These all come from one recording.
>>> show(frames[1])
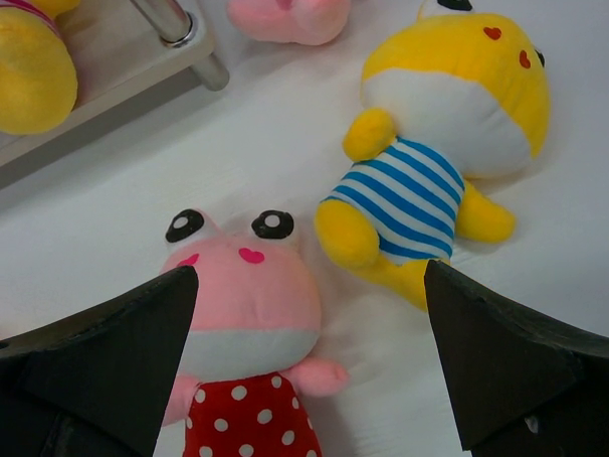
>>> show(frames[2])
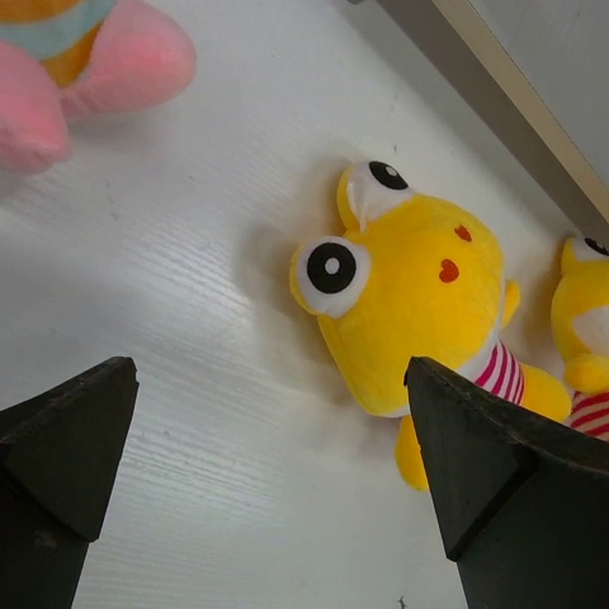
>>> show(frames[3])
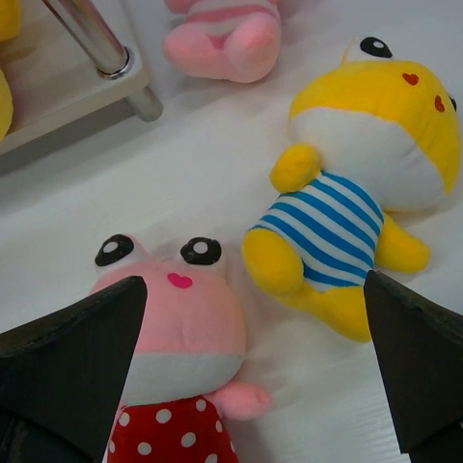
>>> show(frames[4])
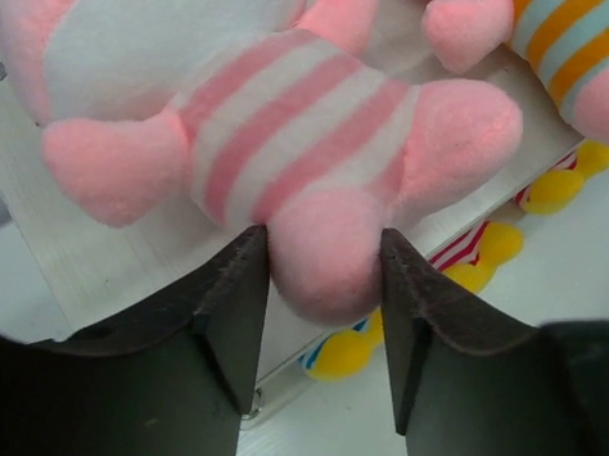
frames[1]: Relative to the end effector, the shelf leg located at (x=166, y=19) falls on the left.
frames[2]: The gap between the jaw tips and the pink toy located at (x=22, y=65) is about 4.2 in.
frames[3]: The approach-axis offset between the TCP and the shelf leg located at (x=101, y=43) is 7.2 in.
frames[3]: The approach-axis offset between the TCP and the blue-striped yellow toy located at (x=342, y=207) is 3.0 in.
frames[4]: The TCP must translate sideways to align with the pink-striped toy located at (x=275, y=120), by 0.5 in to the left.
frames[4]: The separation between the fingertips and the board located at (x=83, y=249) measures 4.1 in.
